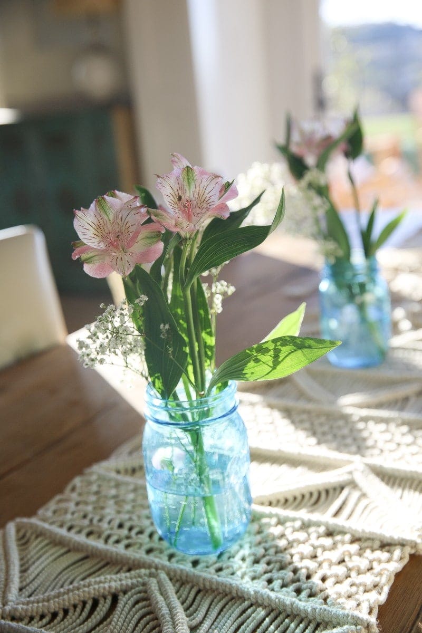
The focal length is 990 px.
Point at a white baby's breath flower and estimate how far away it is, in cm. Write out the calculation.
Pixel: (114, 339)
Edge pixels: (102, 364), (142, 295)
Span in the image = √((142 − 102)² + (364 − 295)²) = 80 px
Actual span ≈ 6.3 cm
Distance from the camera = focal length × actual span / span in the image = 990 × 6.3 / 80 = 78.0 cm
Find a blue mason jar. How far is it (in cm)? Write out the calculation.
Pixel: (197, 470)
Edge pixels: (189, 401), (205, 553)
Span in the image = √((205 − 189)² + (553 − 401)²) = 153 px
Actual span ≈ 12.9 cm
Distance from the camera = focal length × actual span / span in the image = 990 × 12.9 / 153 = 83.5 cm
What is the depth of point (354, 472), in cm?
94.5
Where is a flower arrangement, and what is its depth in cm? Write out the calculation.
Pixel: (180, 306)
Edge pixels: (158, 176), (218, 546)
Span in the image = √((218 − 158)² + (546 − 176)²) = 375 px
Actual span ≈ 30.2 cm
Distance from the camera = focal length × actual span / span in the image = 990 × 30.2 / 375 = 79.7 cm
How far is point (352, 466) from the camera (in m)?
0.96
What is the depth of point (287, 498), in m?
0.93
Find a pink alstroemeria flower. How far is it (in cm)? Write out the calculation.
Pixel: (115, 235)
Edge pixels: (73, 242), (162, 228)
Span in the image = √((162 − 73)² + (242 − 228)²) = 90 px
Actual span ≈ 6.8 cm
Distance from the camera = focal length × actual span / span in the image = 990 × 6.8 / 90 = 74.8 cm
